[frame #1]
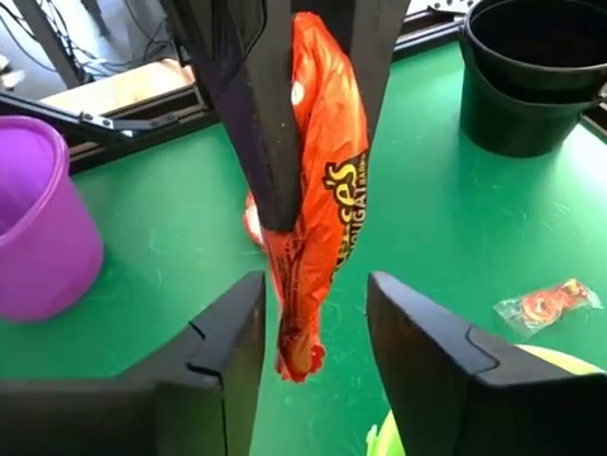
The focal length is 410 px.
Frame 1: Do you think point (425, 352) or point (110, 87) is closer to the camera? point (425, 352)
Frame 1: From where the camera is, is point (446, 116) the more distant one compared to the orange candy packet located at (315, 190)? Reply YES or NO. YES
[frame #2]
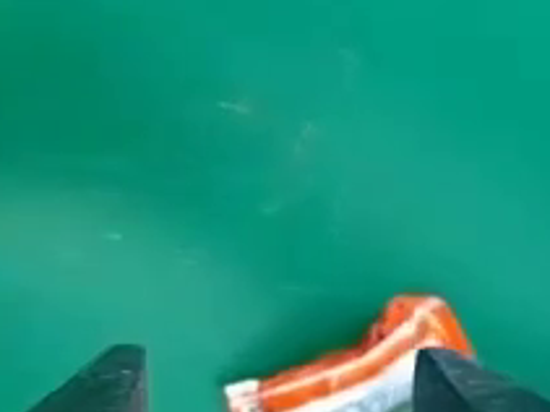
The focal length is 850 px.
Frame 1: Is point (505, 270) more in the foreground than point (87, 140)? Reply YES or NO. YES
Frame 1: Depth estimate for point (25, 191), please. around 38.5 cm
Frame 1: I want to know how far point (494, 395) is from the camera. around 5.4 cm
